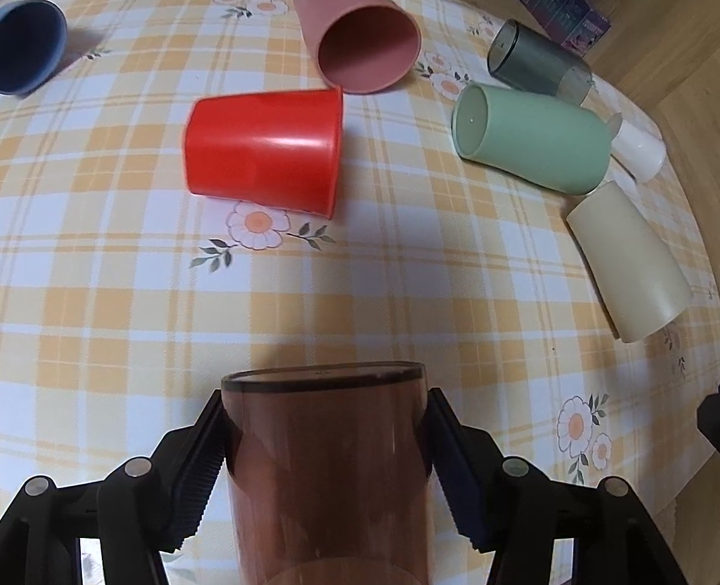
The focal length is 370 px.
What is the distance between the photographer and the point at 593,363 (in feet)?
0.713

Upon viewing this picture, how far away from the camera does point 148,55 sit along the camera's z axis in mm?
189

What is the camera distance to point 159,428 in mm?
130

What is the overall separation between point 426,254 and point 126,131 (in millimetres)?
184

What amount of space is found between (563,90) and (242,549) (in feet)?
1.323

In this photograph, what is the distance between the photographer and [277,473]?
81 millimetres

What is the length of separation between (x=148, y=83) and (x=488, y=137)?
0.215 metres

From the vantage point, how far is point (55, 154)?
0.148 metres

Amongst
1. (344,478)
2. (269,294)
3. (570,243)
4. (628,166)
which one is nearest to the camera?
(344,478)

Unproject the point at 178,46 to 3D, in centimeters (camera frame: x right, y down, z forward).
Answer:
(-12.4, -17.7, 19.9)

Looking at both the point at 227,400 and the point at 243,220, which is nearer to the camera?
the point at 227,400

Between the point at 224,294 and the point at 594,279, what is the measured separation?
256mm

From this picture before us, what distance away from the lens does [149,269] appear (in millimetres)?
150

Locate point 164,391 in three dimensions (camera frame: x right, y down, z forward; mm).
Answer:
(-81, 41, 136)

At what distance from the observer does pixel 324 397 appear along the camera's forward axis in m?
0.083

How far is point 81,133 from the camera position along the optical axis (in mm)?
157

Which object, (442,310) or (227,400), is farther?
(442,310)

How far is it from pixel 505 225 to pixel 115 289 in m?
0.225

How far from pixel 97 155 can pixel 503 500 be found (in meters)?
0.231

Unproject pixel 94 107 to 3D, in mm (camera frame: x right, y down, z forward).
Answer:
(-161, -117, 165)

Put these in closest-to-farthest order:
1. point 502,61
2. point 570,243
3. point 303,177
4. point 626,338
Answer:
point 303,177 < point 626,338 < point 570,243 < point 502,61

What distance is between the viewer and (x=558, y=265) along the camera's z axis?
0.764 ft
